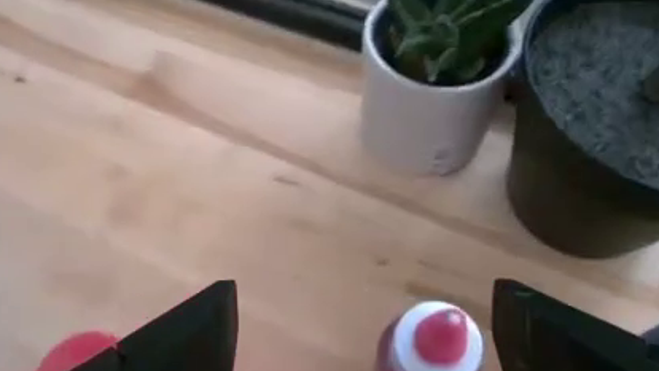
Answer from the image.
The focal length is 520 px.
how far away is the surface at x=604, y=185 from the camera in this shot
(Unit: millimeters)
About 193mm from the camera.

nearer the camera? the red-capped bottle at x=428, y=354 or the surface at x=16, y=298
the red-capped bottle at x=428, y=354

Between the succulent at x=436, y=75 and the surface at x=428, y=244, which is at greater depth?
The surface at x=428, y=244 is further away.

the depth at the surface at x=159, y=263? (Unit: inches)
It's roughly 10.7in from the lens.

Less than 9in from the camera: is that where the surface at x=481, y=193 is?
No.

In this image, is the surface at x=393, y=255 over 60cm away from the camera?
No.

